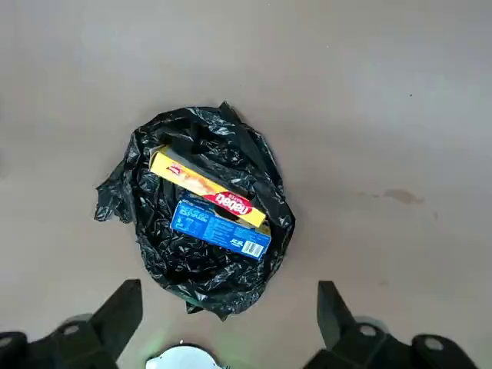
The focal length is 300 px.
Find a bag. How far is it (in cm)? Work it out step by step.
Pixel: (219, 280)
Endpoints: (133, 132), (274, 273)
Size in the image = √((274 − 133)² + (273 − 132)²) = 199 px
Physical size ≈ 36.3 cm
Depth = focal length × physical size / size in the image = 300 × 36.3 / 199 = 54.7 cm
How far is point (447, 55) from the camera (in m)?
0.501
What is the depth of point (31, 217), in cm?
58.0
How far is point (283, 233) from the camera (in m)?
0.536
